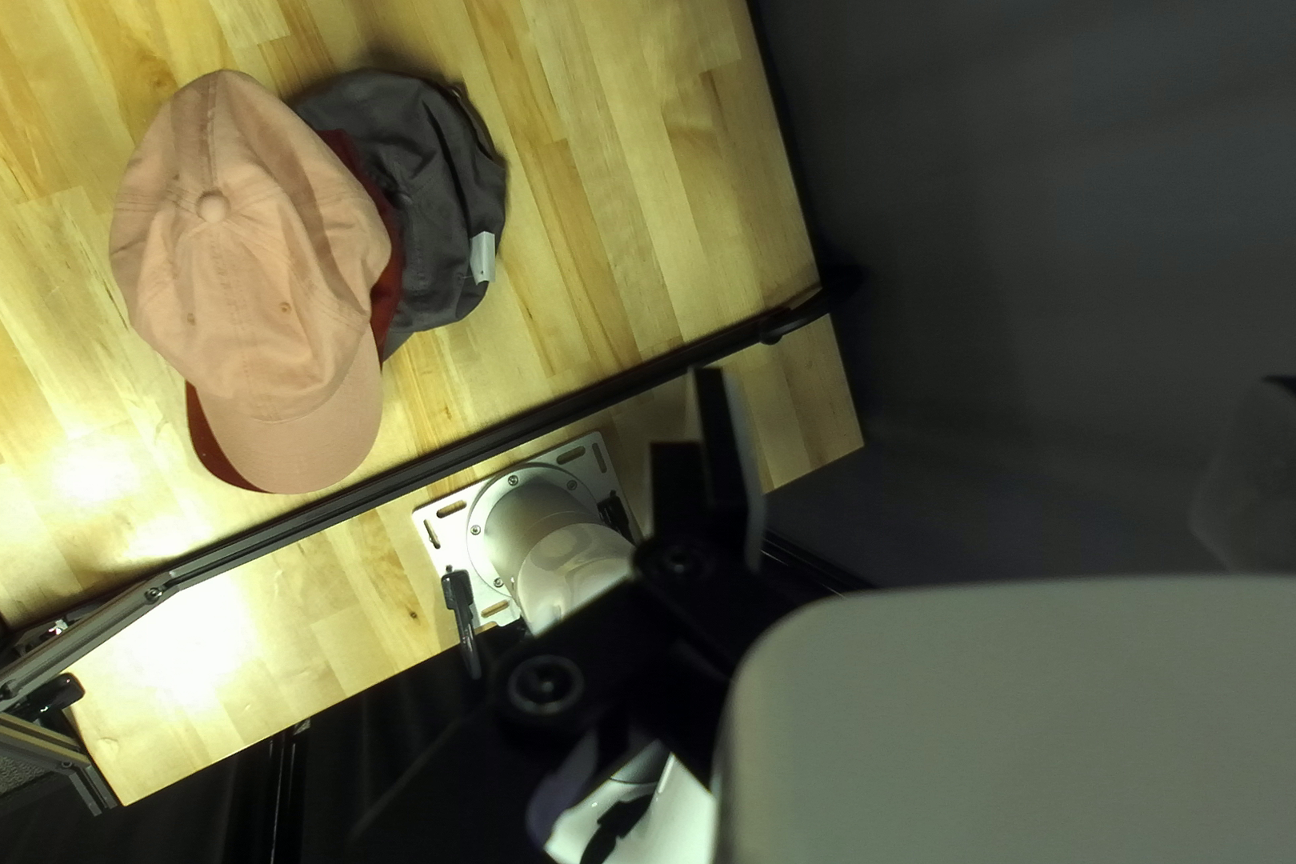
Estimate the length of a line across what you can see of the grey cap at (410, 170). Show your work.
Physical size ≈ 18.7 cm
Edges: (373, 69), (465, 315)
Size in the image = √((465 − 373)² + (315 − 69)²) = 263 px
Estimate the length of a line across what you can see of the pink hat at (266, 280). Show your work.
Physical size ≈ 16.6 cm
Edges: (162, 354), (373, 204)
Size in the image = √((373 − 162)² + (354 − 204)²) = 259 px
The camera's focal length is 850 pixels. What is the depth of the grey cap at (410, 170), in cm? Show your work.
Distance from the camera = focal length × physical size / size in the image = 850 × 18.7 / 263 = 60.4 cm
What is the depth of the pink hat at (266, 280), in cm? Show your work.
Distance from the camera = focal length × physical size / size in the image = 850 × 16.6 / 259 = 54.5 cm
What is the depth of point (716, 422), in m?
0.12
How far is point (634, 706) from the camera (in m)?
0.10
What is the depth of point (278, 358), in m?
0.55
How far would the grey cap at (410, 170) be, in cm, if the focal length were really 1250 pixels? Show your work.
Distance from the camera = focal length × physical size / size in the image = 1250 × 18.7 / 263 = 88.9 cm
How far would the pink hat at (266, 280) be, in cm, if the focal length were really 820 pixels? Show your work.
Distance from the camera = focal length × physical size / size in the image = 820 × 16.6 / 259 = 52.6 cm
